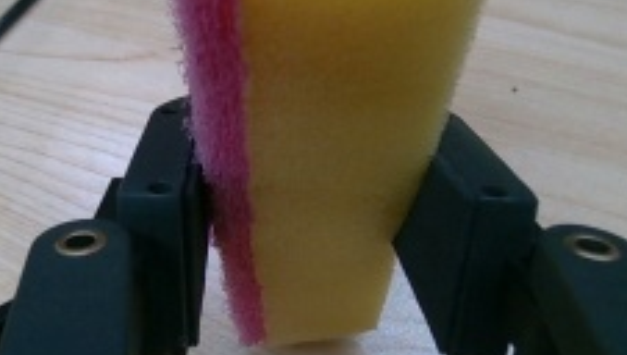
camera depth of pixel [586, 153]: 18.6 centimetres.
camera depth of pixel [34, 137]: 18.8 centimetres.
camera depth of pixel [170, 167]: 7.9 centimetres.
camera depth of pixel [178, 323]: 7.8 centimetres.
camera depth of pixel [381, 350]: 15.4 centimetres.
camera depth of pixel [503, 23]: 21.5 centimetres.
